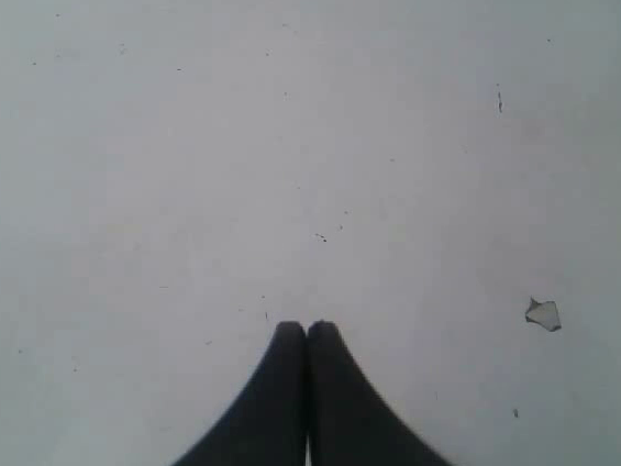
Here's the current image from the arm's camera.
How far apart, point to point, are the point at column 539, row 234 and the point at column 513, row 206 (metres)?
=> 0.027 metres
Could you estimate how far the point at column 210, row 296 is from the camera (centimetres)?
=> 30.5 centimetres
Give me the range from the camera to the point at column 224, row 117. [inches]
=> 15.8 inches
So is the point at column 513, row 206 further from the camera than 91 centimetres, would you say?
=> nope
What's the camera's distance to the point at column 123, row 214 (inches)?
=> 13.2 inches
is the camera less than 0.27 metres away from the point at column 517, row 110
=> nope
